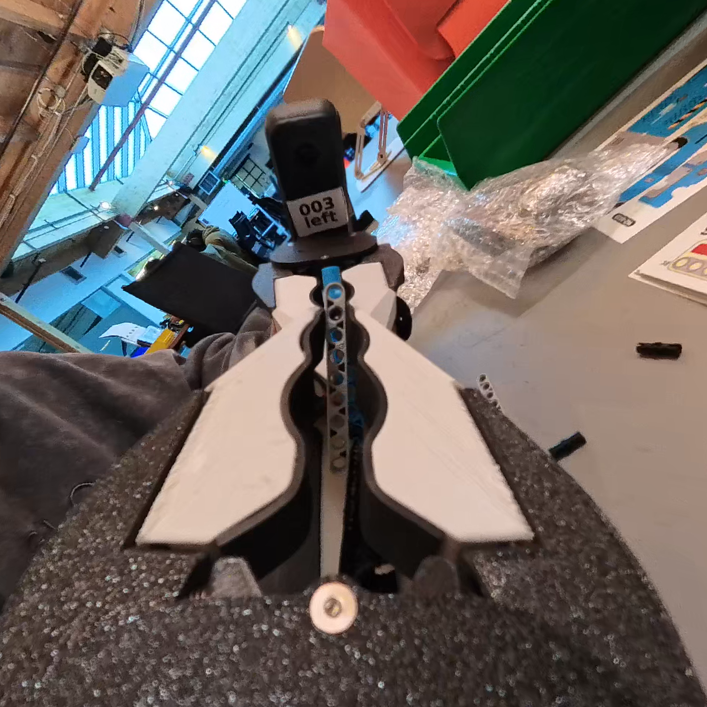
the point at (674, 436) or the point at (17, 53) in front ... point at (674, 436)
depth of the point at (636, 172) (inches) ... 9.7
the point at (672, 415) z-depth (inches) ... 6.6
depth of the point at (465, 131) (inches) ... 14.3
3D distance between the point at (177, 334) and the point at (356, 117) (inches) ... 101.0
